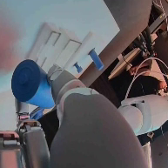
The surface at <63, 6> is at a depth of 0.133 metres.
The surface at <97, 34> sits 0.259 metres from the camera.
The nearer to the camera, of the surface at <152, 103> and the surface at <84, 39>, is the surface at <84, 39>.
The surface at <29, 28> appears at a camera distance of 0.116 metres.
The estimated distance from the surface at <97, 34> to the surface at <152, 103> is 0.279 metres.
